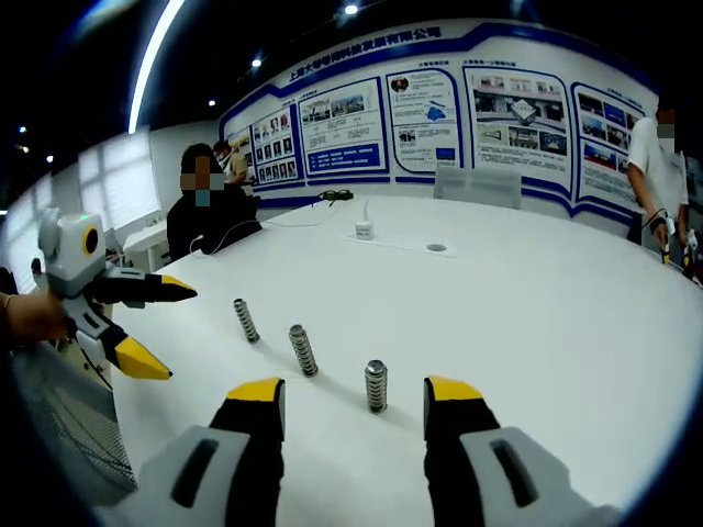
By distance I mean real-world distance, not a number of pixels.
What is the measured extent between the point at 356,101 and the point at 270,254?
2292 mm

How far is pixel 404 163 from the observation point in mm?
2066

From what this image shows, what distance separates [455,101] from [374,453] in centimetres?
228.2

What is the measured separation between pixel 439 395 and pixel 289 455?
0.140 meters

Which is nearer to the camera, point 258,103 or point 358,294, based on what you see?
point 358,294

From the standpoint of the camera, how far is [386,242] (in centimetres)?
51.5

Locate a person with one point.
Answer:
[203,202]

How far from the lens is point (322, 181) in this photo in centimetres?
274.2

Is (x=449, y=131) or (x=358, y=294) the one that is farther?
(x=449, y=131)

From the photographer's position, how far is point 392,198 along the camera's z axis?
3.427 feet

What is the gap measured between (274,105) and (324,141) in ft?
3.790

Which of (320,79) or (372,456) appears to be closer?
(372,456)

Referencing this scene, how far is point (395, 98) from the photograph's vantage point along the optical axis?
174.9cm

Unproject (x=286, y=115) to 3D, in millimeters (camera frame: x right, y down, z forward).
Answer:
(-948, -2128, 2529)

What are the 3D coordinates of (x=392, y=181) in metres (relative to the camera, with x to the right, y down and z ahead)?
(0.383, -0.929, 2.241)

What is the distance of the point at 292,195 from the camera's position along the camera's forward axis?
3163 mm

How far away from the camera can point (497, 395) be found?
0.157m

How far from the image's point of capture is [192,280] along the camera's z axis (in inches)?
17.20
